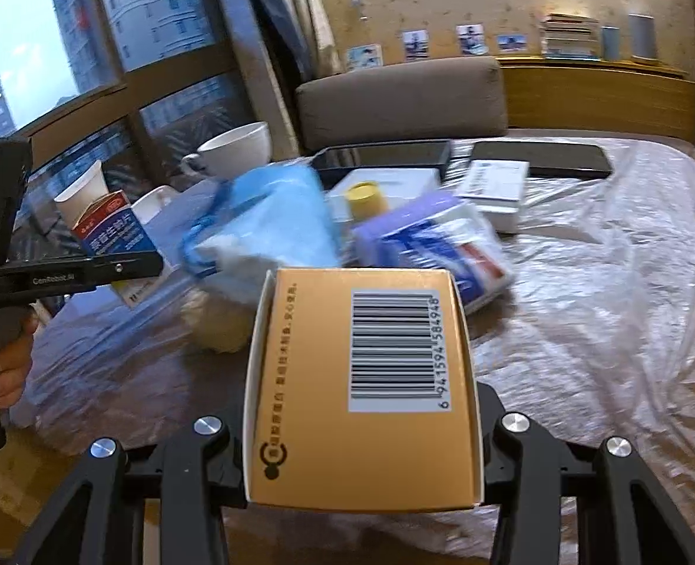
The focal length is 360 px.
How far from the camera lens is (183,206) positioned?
448 millimetres

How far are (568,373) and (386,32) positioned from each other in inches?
68.97

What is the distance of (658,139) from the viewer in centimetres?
100.1

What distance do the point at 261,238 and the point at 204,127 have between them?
151.9 centimetres

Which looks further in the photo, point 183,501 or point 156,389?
point 156,389

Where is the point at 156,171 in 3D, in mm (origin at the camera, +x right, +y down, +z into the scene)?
(-727, -414, 1197)

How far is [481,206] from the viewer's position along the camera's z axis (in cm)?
23.3

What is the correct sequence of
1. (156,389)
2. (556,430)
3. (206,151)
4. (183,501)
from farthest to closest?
(206,151) → (156,389) → (556,430) → (183,501)

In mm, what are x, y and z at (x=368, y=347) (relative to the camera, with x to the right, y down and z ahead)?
(5, 14, 80)

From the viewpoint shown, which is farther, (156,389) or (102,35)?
(102,35)

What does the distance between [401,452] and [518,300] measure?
0.14 meters

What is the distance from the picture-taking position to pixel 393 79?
1298mm

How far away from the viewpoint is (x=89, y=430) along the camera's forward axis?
0.18 metres

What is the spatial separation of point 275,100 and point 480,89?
909 mm

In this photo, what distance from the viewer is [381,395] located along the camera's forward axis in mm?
74

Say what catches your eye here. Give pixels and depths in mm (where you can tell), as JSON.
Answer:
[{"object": "crumpled blue glove", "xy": [267, 221], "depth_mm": 186}, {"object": "dark tablet", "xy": [545, 159], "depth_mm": 285}, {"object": "yellow-capped bottle", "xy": [364, 200], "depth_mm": 237}, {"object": "barcode", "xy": [361, 392], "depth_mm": 75}, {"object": "black tray", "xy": [385, 159]}, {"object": "tissue pack", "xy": [438, 250], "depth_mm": 182}]

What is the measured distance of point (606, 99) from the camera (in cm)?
107.3

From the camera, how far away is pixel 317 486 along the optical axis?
6.5 cm
